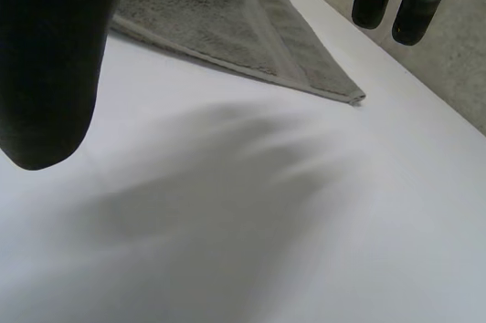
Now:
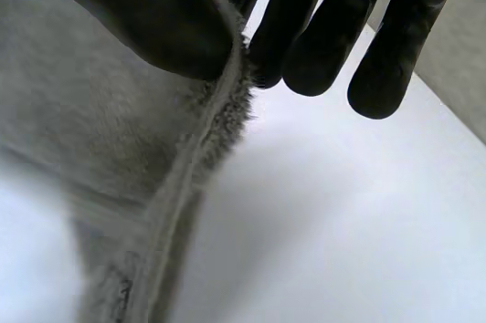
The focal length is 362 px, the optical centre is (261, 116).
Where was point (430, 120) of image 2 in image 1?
[449, 128]
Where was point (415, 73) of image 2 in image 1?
[423, 83]
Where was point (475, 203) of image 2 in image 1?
out of view
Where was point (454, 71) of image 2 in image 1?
[465, 78]
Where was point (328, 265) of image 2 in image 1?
[380, 288]
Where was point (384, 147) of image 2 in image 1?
[411, 154]
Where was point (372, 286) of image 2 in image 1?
[433, 313]
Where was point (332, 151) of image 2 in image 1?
[360, 159]
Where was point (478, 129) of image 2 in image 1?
out of view
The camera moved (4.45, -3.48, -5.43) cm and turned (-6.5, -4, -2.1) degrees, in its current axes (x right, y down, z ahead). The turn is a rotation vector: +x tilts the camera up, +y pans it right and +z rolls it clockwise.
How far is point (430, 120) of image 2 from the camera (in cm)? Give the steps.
In image 1: (449, 128)
Lens distortion: small
Corrected for the turn = (449, 128) rotated by (6.5, 4, 2.1) degrees = (483, 94)
Shift in x = 483 - 430 = 53 px
Pixels from centre = 483 - 261 = 222 px
Depth = (focal length * move right - pixels from centre * move ahead) / shift = (362 * 4.45 - 222 * (-5.43)) / 53 = (1610.9 - (-1205.46)) / 53 = 2816.36 / 53 = 53.1 cm
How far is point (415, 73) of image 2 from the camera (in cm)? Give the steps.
In image 1: (423, 83)
Lens distortion: small
Corrected for the turn = (423, 83) rotated by (6.5, 4, 2.1) degrees = (459, 46)
Shift in x = 459 - 415 = 44 px
Pixels from centre = 459 - 261 = 198 px
Depth = (focal length * move right - pixels from centre * move ahead) / shift = (362 * 4.45 - 198 * (-5.43)) / 44 = (1610.9 - (-1075.14)) / 44 = 2686.04 / 44 = 61.0 cm
